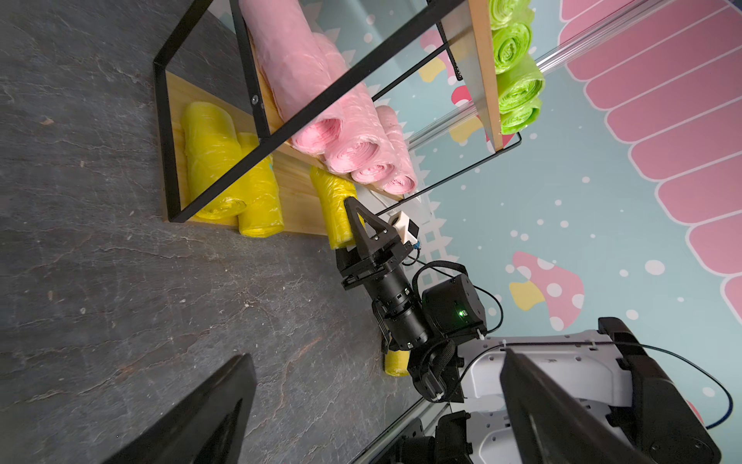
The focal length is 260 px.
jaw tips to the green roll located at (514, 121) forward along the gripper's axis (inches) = 11.2
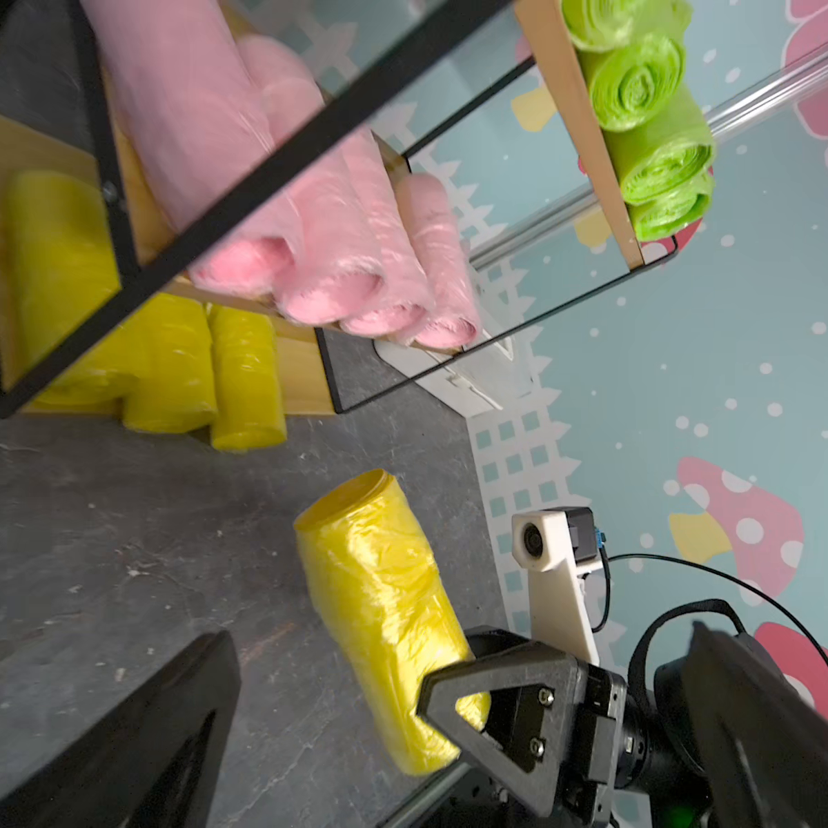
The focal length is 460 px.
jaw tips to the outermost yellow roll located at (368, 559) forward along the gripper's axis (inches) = 3.3
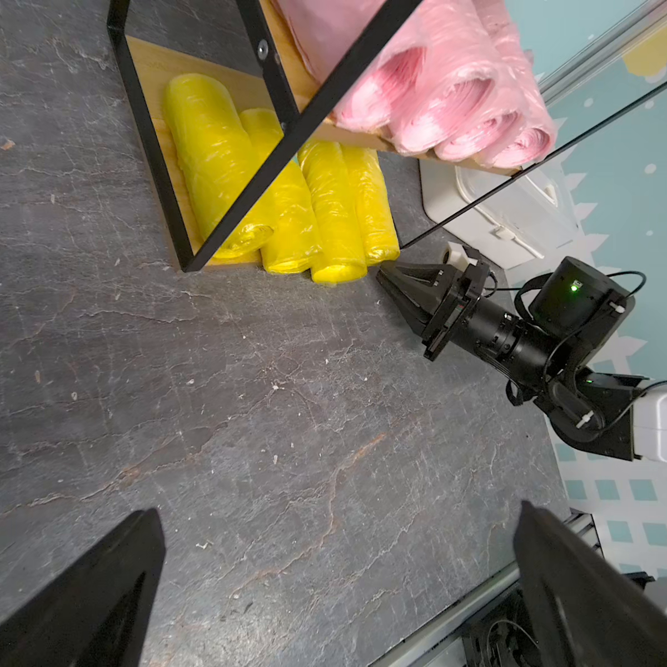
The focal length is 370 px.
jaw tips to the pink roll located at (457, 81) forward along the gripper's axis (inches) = 5.4
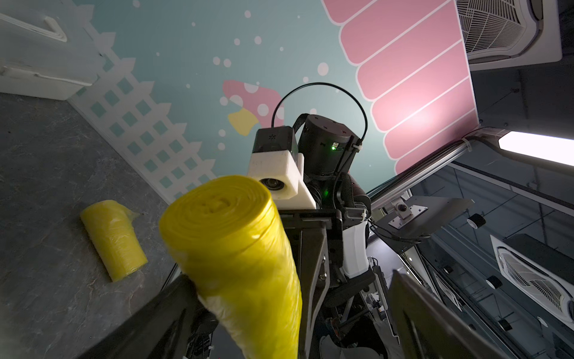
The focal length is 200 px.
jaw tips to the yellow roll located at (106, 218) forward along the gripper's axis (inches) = 8.1
